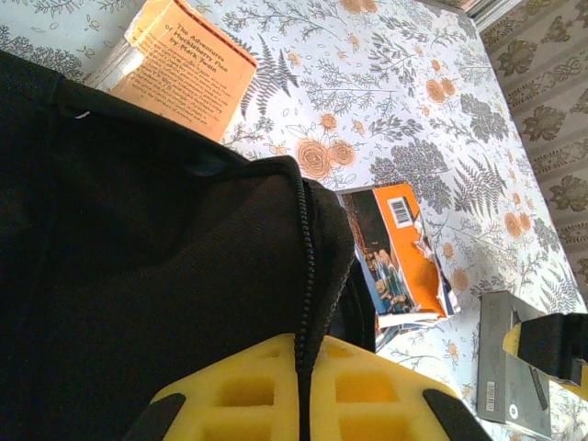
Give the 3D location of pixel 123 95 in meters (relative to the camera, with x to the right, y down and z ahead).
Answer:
(-0.131, -0.095, 0.267)

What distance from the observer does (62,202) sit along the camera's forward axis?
0.668ft

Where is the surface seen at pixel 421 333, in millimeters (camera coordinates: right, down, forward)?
(136, 122, 389)

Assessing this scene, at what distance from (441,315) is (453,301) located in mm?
35

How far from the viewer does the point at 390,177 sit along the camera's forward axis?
17.05 inches

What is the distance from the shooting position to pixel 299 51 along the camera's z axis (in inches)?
16.20

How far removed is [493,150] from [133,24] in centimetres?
54.5

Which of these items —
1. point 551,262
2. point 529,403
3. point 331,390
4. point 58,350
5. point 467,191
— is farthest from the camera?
point 551,262

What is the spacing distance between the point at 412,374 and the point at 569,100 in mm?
765

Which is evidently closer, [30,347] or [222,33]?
[30,347]

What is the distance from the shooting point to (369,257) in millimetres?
366

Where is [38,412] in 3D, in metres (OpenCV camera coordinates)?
(-0.122, 0.090, 0.167)

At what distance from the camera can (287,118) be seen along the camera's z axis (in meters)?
0.375

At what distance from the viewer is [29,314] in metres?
0.181

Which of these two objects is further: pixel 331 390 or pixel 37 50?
pixel 37 50

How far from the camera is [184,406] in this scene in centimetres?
6.1

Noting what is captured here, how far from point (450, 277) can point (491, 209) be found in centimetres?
16.4

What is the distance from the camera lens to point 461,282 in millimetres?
448

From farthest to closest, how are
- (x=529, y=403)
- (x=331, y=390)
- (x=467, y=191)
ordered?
1. (x=467, y=191)
2. (x=529, y=403)
3. (x=331, y=390)

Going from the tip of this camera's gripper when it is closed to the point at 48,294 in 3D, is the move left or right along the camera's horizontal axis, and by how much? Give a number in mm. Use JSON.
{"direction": "left", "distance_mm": 134}

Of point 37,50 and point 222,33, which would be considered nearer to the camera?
point 37,50

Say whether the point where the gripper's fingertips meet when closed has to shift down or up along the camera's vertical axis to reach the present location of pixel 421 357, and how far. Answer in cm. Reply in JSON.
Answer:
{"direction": "down", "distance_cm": 11.1}

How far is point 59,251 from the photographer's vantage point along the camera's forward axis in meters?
0.198

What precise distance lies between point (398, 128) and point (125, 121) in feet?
1.166

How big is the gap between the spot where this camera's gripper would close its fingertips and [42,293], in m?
0.165

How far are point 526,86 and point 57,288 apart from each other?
0.809 meters

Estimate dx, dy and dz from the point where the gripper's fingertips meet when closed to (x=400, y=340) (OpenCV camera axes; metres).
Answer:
(0.105, 0.090, 0.277)
